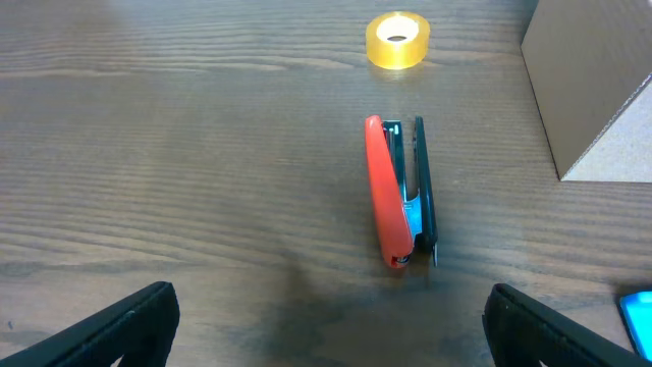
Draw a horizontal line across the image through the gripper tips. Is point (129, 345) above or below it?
In the image, point (129, 345) is below the gripper tips.
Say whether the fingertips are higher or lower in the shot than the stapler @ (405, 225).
The fingertips are lower in the shot.
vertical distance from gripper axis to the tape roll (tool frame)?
That's 67 mm up, gripper frame.
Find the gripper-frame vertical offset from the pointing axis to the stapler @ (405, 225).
It's 26 mm down in the gripper's frame.
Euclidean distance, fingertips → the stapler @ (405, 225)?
It measures 93 mm.
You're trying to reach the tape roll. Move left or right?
Right for the tape roll.
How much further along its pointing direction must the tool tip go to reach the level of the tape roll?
Something like 235 mm.
